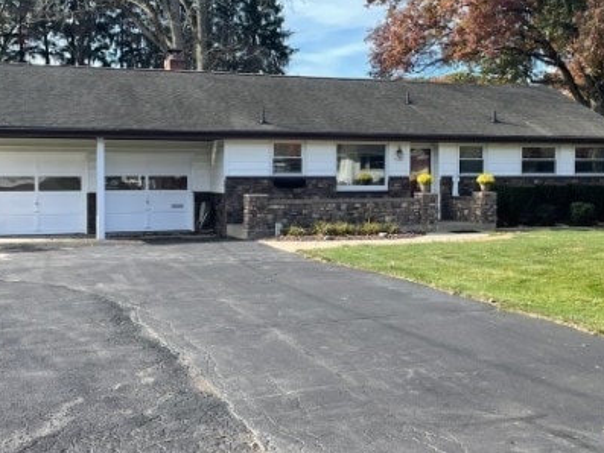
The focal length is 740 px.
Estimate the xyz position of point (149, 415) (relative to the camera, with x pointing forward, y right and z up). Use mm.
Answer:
(5081, -1008, -1257)

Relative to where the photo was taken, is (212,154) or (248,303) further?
(212,154)

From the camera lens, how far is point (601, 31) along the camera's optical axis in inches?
1027

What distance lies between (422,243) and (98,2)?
24.7m

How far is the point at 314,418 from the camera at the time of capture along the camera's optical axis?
16.3 ft

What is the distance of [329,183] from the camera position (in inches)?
811

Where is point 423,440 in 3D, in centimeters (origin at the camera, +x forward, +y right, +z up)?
(459, 75, -131)

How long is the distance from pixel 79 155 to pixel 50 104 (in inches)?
68.5

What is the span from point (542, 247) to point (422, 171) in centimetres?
756

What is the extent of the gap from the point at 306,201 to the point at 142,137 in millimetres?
4398

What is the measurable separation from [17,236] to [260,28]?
2764 centimetres

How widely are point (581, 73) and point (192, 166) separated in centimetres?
1982

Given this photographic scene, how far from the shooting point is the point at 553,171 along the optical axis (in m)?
22.9

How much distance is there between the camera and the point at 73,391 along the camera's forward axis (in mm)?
5625

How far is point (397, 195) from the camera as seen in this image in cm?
2122

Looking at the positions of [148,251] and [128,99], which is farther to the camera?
[128,99]

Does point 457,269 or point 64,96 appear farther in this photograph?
point 64,96

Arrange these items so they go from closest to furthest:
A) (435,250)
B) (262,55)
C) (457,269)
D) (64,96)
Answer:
(457,269), (435,250), (64,96), (262,55)

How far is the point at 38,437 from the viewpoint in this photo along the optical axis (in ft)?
15.4

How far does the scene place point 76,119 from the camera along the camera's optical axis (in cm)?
1848

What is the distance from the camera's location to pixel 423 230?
19181 millimetres

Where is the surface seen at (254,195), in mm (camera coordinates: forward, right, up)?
(18628, -1172, 787)

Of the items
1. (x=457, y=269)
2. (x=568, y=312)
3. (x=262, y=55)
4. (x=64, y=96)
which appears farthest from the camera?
(x=262, y=55)
